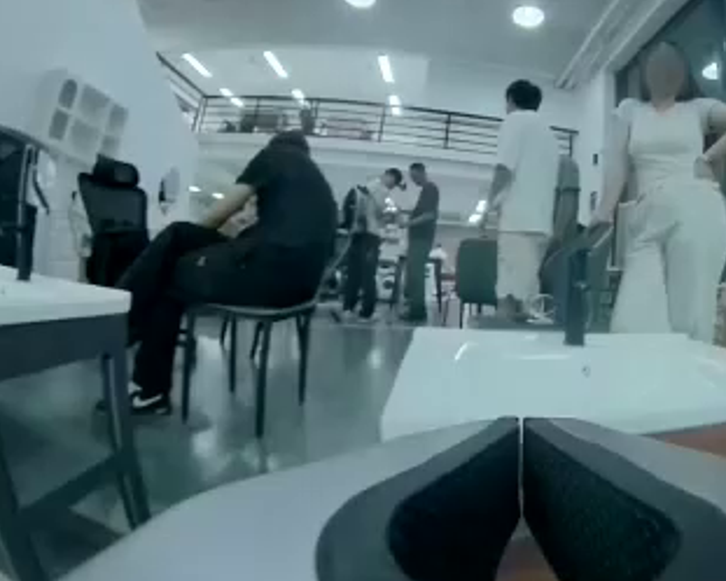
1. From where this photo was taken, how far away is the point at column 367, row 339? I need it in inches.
About 110.5 inches
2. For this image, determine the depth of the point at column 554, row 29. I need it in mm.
About 4271 millimeters
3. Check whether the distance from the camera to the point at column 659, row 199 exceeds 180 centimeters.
No
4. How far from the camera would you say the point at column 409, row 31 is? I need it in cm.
About 536.0 centimeters
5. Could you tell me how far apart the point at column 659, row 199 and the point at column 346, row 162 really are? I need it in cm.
About 563.8 centimeters
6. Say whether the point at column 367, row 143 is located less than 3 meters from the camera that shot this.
No
